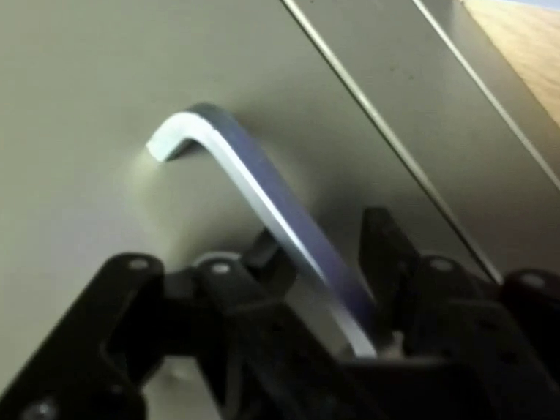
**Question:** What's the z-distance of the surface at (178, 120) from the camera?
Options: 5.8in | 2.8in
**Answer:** 5.8in

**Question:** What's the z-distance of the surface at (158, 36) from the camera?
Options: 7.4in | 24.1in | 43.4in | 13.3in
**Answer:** 7.4in

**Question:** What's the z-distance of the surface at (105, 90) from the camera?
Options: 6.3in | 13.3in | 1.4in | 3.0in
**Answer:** 6.3in

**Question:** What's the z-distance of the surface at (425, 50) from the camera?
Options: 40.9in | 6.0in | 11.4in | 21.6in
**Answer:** 11.4in

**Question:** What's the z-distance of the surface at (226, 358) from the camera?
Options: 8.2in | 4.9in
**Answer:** 4.9in

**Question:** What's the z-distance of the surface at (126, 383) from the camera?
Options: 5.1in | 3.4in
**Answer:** 3.4in

